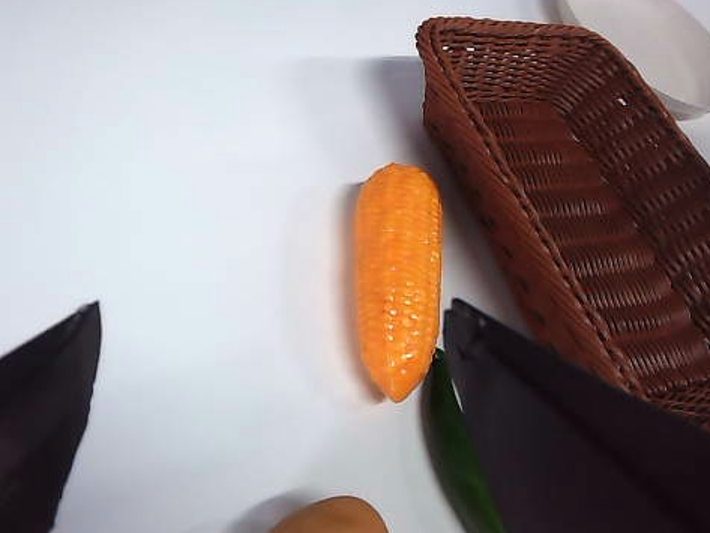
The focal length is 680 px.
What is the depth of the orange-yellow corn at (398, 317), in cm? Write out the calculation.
Real size ≈ 13.1 cm
Opposite edges: (398, 165), (398, 401)
Size in pixels = 401 - 165 = 236 px
Distance = focal length * real size / size in pixels = 680 * 13.1 / 236 = 37.7 cm
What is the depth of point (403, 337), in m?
0.328
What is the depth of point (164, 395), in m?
0.313
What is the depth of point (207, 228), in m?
0.375
